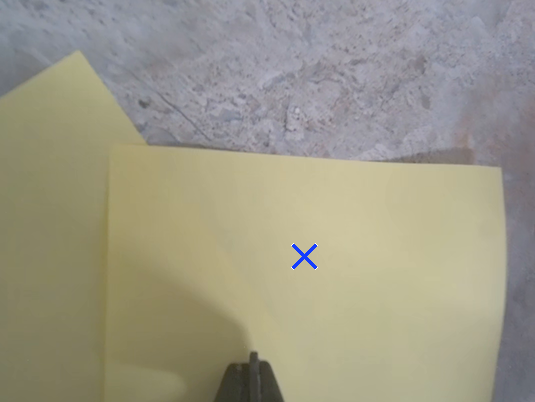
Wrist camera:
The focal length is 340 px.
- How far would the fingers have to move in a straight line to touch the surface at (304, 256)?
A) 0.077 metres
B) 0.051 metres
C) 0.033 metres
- C)
